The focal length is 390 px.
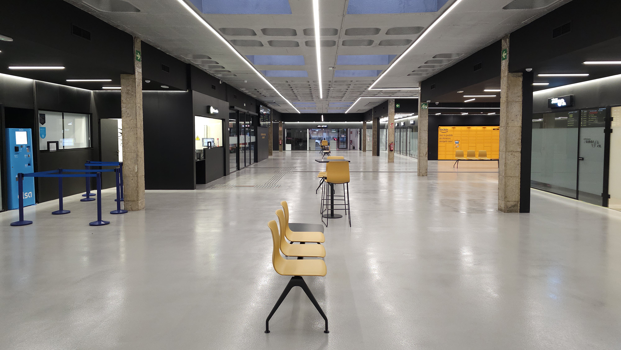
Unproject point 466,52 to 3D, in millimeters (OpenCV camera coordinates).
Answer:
(3669, -2891, 9219)

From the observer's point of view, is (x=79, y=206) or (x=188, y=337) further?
(x=79, y=206)

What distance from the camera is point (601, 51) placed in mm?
5793

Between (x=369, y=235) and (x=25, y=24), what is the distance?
5399mm

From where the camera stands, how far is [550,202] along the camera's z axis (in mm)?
9258

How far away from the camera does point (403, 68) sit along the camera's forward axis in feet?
36.9

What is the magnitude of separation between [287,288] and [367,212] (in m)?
4.95

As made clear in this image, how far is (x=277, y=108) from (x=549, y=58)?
912 inches

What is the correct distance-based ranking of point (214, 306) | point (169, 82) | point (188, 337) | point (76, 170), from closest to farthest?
point (188, 337) < point (214, 306) < point (76, 170) < point (169, 82)

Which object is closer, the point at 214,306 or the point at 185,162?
the point at 214,306

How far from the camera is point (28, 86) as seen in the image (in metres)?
8.55

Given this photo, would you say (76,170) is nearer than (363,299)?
No

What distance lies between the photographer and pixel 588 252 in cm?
510

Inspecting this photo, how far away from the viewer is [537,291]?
3.79m

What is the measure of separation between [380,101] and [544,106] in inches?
459

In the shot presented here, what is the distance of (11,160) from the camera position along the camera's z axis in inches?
321

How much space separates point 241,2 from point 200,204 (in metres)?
4.42

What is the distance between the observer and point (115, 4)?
597 centimetres

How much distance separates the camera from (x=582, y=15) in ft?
18.0

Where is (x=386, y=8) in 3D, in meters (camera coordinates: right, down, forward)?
(1.25, -2.72, 6.40)

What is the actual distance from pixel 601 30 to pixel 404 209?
14.3 feet

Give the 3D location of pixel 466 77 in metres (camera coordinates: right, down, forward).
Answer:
(3.98, -2.47, 9.96)

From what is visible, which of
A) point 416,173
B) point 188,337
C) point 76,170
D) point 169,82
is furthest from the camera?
point 416,173
